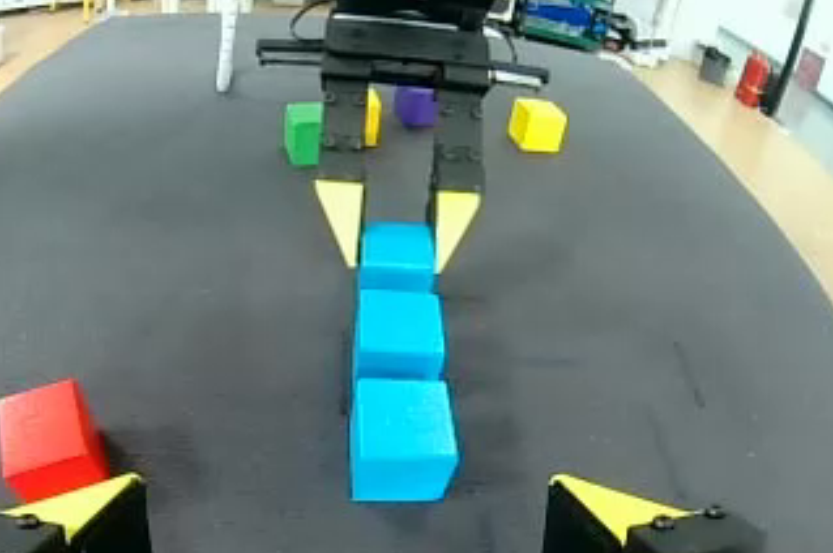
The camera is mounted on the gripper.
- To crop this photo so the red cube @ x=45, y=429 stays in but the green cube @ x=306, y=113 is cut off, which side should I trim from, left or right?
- Right
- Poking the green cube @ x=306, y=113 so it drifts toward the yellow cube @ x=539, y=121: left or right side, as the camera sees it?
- Left
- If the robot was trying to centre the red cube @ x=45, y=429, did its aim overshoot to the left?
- No
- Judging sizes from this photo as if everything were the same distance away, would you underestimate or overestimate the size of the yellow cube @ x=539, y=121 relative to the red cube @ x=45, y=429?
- Underestimate
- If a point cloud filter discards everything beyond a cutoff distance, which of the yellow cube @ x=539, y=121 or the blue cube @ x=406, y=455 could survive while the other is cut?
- The blue cube
